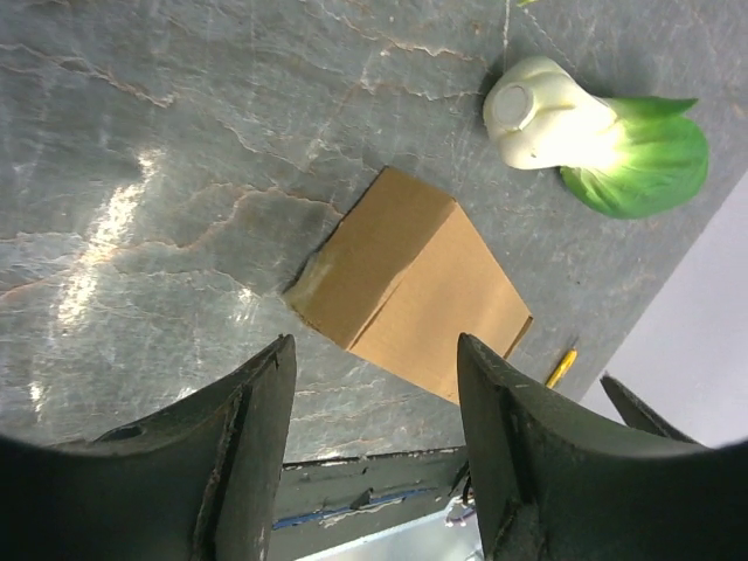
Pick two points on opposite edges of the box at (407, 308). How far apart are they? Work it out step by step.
Actual size ≈ 8.7 cm
Edges: (366, 359), (474, 228)
Apparent size = √((474 - 366)² + (359 - 228)²) = 170 px
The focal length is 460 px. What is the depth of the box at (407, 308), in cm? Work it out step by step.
Depth = focal length · actual size / apparent size = 460 · 8.7 / 170 = 23.5 cm
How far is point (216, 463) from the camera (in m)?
0.076
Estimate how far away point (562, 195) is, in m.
0.397
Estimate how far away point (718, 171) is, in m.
0.670
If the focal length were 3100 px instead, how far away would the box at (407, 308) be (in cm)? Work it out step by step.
Depth = focal length · actual size / apparent size = 3100 · 8.7 / 170 = 158.6 cm
